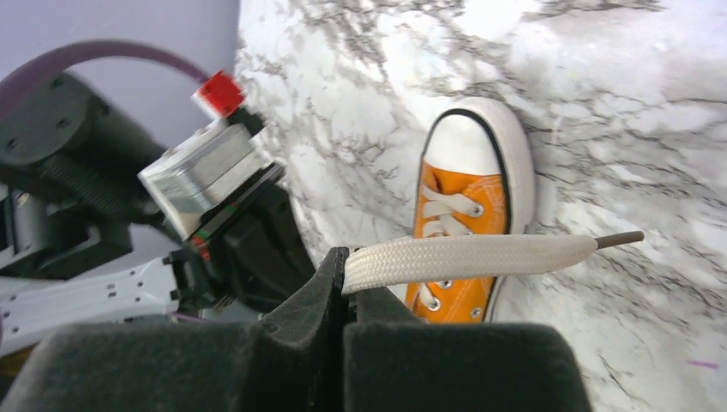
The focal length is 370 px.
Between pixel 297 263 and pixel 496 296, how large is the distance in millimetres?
147

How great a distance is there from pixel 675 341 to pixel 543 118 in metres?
0.143

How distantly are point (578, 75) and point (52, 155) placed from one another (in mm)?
289

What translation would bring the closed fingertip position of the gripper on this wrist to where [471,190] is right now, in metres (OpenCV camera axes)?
(0.070, -0.030, 0.081)

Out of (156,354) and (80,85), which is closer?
(156,354)

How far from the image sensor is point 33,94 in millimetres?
196

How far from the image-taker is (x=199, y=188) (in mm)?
171

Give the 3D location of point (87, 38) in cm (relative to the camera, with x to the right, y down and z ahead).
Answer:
(-40.2, -24.5, 53.1)

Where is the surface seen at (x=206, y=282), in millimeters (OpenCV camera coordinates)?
(-106, 50, 247)

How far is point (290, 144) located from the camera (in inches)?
19.64

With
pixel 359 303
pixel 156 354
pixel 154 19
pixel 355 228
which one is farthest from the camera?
pixel 154 19

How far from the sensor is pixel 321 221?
457 mm

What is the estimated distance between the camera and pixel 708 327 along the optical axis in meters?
0.184

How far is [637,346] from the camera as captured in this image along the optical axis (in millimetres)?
208

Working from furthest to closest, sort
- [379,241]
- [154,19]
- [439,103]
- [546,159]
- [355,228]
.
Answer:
[154,19] → [355,228] → [379,241] → [439,103] → [546,159]

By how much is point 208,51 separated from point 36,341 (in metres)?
0.484

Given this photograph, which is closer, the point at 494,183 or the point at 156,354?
the point at 156,354

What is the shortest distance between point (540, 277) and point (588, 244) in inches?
5.99

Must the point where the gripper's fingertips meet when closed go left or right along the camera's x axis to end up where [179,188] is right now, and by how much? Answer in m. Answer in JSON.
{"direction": "left", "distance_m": 0.083}

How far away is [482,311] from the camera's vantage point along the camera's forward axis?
0.790ft

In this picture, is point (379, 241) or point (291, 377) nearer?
point (291, 377)

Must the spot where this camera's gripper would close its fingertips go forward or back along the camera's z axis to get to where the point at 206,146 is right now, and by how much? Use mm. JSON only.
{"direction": "forward", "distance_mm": 20}

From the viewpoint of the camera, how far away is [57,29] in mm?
509

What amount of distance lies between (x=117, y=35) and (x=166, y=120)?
149mm

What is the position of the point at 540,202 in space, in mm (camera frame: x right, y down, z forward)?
(115, -4, 243)

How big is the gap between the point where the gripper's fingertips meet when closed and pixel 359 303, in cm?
6.1

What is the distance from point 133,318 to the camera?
0.447 meters
